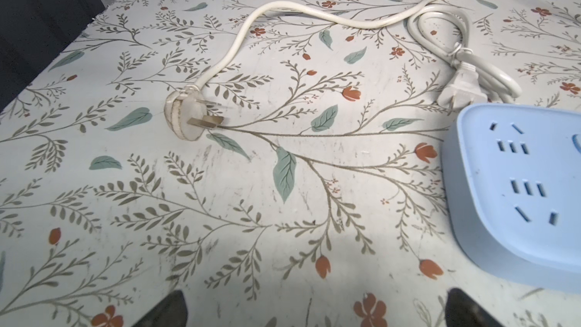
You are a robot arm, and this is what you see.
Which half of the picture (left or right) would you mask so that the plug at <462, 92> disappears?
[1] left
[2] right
2
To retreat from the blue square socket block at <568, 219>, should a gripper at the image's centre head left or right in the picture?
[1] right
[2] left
2
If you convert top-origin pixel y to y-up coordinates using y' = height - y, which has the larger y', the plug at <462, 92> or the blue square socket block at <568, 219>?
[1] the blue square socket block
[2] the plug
2
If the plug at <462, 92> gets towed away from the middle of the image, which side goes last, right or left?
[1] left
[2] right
1
